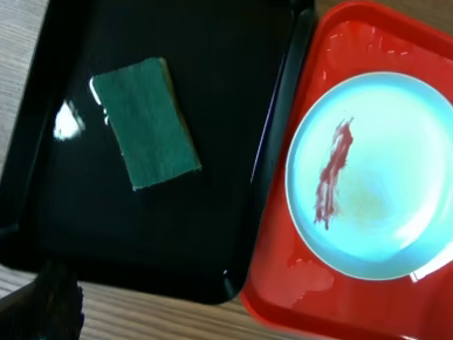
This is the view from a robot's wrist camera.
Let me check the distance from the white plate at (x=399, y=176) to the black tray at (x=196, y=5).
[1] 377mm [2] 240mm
[2]
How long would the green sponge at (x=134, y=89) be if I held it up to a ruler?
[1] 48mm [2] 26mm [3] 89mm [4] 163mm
[3]
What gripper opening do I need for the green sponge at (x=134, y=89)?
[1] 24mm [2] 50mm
[2]
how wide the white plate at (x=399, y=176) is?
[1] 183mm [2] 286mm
[1]
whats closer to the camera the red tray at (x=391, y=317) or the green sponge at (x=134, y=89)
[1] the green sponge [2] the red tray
[1]
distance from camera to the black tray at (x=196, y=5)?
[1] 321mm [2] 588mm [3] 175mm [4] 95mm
[1]
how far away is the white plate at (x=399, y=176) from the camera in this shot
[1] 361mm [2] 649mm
[1]
